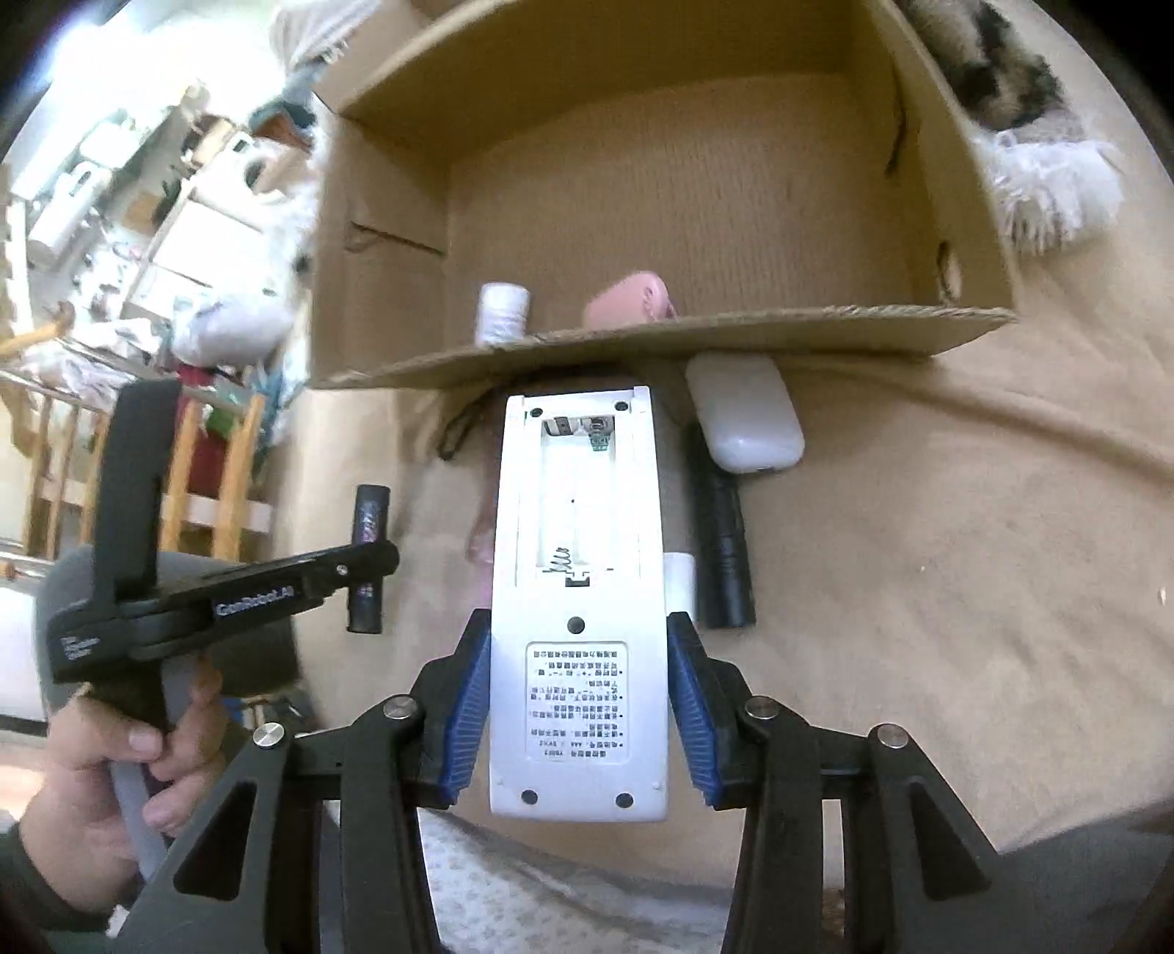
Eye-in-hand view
Q: How broad is the white case at (577,704)?
A: 41 mm.
Q: Measure how far the white case at (577,704) and the cardboard box at (776,157) are from each other.
A: 244 mm.
Q: If I'm looking through this camera, how far away is the white case at (577,704)?
A: 96 mm.
